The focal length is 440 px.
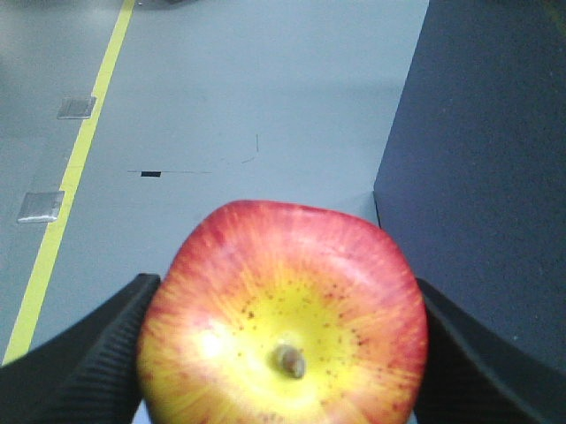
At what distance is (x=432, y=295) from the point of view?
0.106 metres

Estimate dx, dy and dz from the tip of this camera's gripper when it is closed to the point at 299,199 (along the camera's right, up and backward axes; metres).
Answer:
(0.056, 0.029, -1.260)

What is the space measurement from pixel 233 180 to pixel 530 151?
99.9 centimetres

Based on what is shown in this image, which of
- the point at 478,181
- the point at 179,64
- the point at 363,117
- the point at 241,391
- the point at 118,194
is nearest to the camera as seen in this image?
the point at 241,391

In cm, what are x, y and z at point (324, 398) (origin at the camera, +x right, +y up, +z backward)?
(0.9, -4.3, -9.3)

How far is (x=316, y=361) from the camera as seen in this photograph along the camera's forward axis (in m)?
0.098

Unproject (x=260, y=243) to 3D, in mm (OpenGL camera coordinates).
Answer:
(-5, -11, -106)

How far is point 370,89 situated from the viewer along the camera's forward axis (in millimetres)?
1701

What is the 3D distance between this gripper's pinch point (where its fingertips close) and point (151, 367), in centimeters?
4.5

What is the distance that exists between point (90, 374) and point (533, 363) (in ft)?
0.259

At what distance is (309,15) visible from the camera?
1.999 meters

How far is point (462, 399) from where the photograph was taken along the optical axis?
8.5 centimetres

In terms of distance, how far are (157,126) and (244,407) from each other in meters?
1.581

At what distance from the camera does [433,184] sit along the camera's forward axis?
885 mm

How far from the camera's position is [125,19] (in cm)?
197.4

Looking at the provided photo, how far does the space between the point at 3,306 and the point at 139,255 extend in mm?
365

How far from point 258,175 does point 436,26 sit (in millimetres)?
754

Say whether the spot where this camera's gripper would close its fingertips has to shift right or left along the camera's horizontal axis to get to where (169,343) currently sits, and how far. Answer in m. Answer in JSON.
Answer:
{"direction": "left", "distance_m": 0.035}

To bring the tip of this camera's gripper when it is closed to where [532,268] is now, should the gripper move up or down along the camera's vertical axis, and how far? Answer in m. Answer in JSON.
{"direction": "down", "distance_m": 0.059}

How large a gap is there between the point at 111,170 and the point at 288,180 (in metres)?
0.589

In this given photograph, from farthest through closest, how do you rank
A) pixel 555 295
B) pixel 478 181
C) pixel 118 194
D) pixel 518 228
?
pixel 118 194 → pixel 478 181 → pixel 518 228 → pixel 555 295

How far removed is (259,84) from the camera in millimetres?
1720

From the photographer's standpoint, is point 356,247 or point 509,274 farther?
point 509,274

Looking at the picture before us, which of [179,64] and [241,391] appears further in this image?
[179,64]

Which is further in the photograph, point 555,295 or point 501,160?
point 501,160

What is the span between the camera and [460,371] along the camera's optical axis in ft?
0.282

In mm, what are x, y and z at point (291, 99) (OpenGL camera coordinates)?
(37, 383, -1669)
